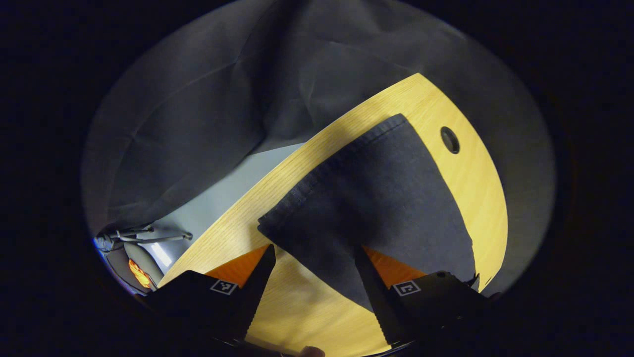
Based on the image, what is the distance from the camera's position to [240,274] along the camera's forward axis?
3.53 inches

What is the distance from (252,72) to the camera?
320 millimetres

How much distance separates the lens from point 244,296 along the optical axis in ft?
0.211

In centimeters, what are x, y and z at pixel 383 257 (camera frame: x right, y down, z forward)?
(6.3, 7.7, 12.4)

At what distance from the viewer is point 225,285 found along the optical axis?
0.066m

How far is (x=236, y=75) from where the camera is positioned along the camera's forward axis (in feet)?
0.977

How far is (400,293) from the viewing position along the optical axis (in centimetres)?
6.1

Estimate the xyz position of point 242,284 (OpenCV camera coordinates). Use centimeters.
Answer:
(-4.8, 7.5, 7.6)

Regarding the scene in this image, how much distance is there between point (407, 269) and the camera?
0.305 ft

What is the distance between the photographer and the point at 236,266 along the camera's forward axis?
0.102m

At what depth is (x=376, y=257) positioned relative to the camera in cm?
12.5
